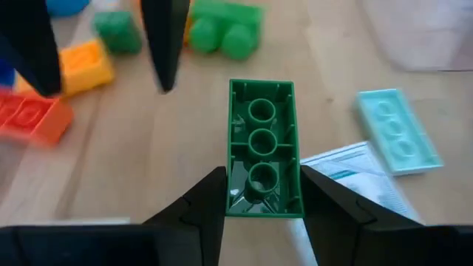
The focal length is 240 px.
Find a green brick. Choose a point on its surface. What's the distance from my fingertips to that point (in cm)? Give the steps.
Where the fingertips would meet: at (261, 175), depth ≈ 10.9 cm
Green brick: at (115, 26), depth ≈ 19.8 cm
Ahead = object depth − fingertip depth = 19.8 − 10.9 = 8.9 cm
Right of the fingertips ≈ -11.3 cm
Down from the fingertips ≈ -10.9 cm
Distance = √(ahead² + right² + down²) = √(8.9² + (-11.3)² + (-10.9)²) = 18.0 cm
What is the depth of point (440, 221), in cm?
14.3
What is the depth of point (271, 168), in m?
0.101
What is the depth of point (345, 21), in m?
0.239
